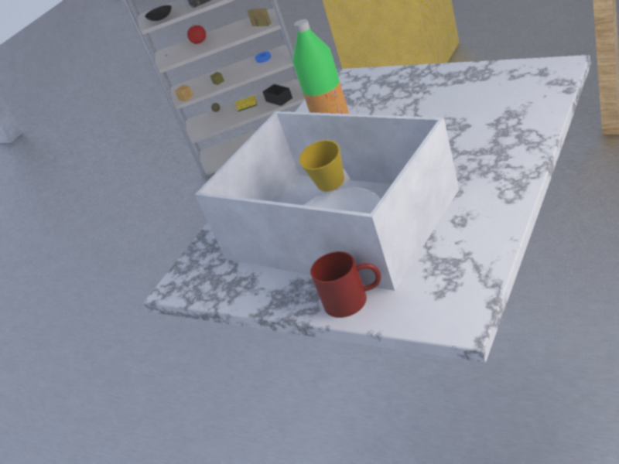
Of the cup at (321,158) and the mug at (344,289), the one with the larger depth is the cup.
The z-distance from the camera to the bottle at (317,73) is 1.64 m.
Along the camera's viewing axis, the surface at (377,199) is 1.49 m out.
The z-distance from the camera to the surface at (600,343) is 2.08 m.
Out of the surface at (364,162) and the surface at (470,323), the one further from the camera is the surface at (364,162).
From the camera's viewpoint, the farther of the surface at (429,386) and the surface at (401,195) is the surface at (429,386).
The distance from the camera to the surface at (434,220) is 1.43 m.
